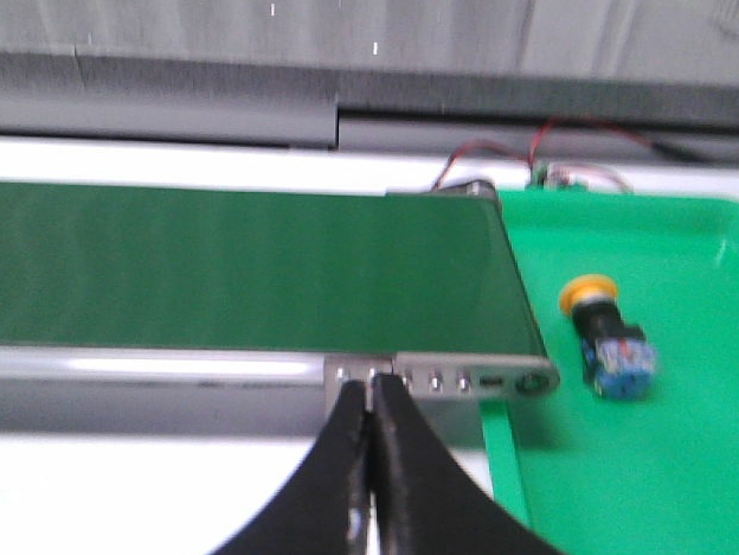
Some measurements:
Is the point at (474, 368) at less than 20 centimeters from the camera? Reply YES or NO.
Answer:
NO.
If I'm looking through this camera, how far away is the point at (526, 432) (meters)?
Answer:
0.331
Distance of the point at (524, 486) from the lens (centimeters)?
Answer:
27.5
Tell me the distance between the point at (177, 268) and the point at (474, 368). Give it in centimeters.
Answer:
16.9
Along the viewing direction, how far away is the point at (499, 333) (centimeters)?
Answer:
29.4
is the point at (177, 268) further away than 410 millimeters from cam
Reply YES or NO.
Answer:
NO.
